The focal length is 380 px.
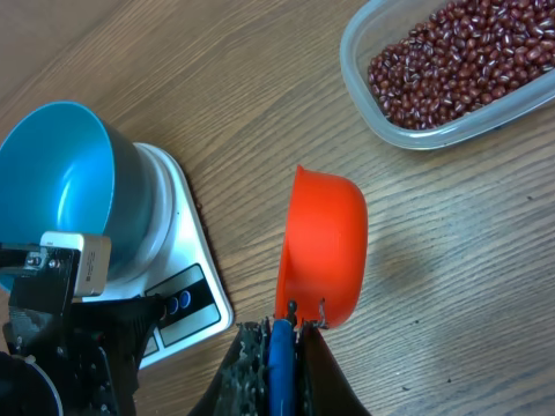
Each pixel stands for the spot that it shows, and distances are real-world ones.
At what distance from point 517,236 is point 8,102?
2.176 ft

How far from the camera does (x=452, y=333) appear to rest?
263 mm

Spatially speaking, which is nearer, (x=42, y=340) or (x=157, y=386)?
(x=42, y=340)

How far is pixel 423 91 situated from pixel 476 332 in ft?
0.570

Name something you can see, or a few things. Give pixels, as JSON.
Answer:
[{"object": "orange scoop", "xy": [323, 242]}]

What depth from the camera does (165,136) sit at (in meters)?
0.414

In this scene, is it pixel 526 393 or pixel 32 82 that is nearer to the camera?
pixel 526 393

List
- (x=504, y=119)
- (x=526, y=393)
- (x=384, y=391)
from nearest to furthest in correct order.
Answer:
(x=504, y=119) < (x=526, y=393) < (x=384, y=391)

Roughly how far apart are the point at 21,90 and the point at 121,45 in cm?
19.5

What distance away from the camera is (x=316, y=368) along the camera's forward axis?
0.068 m

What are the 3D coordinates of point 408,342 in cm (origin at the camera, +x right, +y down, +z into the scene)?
(9.8, 10.0, 27.5)

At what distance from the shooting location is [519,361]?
0.798ft

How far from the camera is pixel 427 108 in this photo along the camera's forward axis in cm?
25.7

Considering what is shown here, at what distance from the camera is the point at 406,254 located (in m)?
0.286

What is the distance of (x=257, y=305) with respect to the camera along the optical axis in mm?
332

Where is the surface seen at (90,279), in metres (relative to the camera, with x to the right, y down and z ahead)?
(-0.123, 0.047, 0.252)

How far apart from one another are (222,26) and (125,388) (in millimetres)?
357

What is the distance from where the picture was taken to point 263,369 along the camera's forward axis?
0.225 ft
